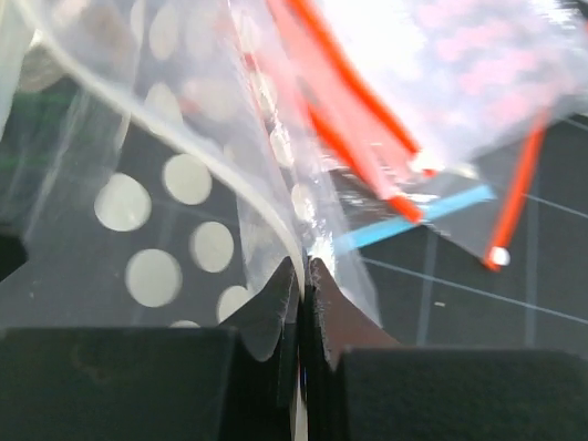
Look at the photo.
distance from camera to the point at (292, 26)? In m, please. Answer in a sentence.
The depth is 0.38 meters.
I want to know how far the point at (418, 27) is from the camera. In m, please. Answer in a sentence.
The camera is 0.42 meters from the point at (418, 27).
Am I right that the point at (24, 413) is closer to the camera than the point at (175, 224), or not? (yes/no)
yes
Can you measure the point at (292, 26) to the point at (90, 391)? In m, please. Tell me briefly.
Close to 0.40 meters.
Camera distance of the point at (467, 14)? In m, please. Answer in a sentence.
I'd estimate 0.44 meters.
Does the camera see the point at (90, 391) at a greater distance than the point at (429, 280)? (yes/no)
no
